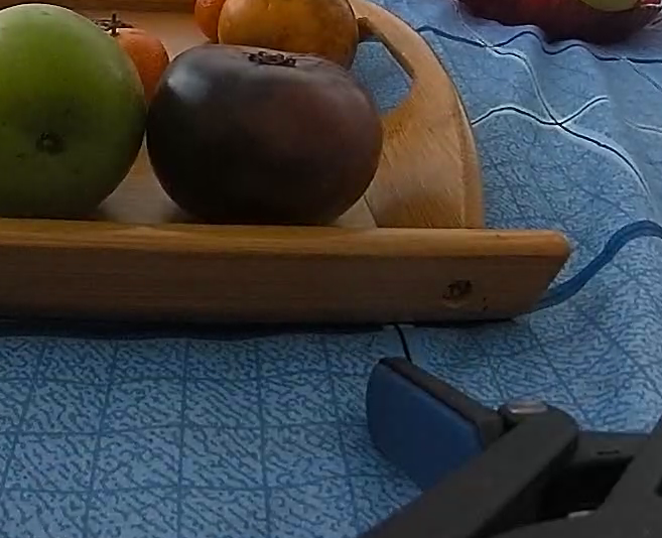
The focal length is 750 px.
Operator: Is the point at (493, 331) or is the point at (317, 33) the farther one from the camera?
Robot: the point at (317, 33)
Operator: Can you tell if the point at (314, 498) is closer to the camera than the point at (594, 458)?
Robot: no
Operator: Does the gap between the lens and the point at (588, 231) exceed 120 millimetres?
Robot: yes
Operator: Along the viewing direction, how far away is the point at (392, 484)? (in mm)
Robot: 147 millimetres
